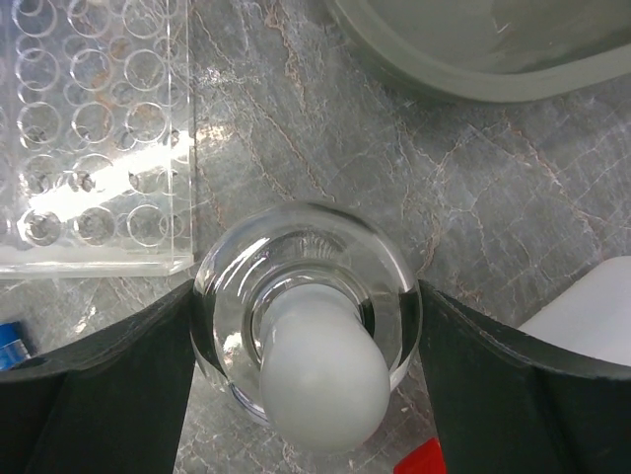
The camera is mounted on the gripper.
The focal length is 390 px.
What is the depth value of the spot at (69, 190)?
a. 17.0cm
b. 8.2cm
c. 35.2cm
a
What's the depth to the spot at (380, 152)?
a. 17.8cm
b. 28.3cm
a
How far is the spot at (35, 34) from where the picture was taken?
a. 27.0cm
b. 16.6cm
b
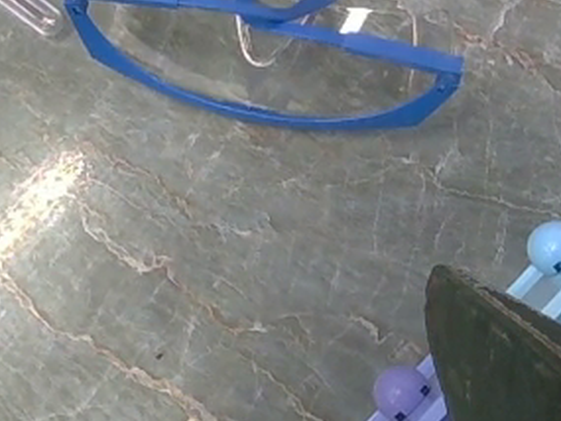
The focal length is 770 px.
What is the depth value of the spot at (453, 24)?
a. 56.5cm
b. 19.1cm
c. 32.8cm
c
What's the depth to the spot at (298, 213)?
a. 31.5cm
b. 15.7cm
a
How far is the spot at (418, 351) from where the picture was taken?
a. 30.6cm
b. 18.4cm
a
